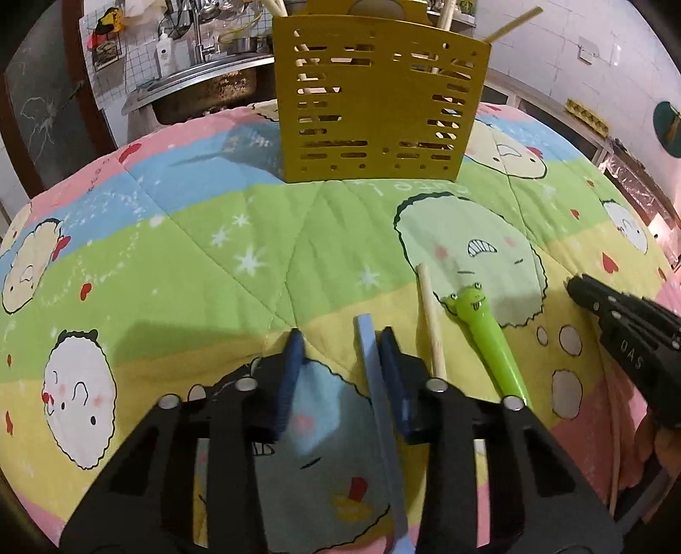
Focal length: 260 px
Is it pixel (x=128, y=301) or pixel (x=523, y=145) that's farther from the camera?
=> pixel (x=523, y=145)
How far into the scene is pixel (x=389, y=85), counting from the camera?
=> roughly 14.2 centimeters
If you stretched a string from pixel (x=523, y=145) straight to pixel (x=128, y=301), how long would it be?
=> roughly 45.7 centimeters
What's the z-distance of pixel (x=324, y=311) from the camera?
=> roughly 13.1 centimeters
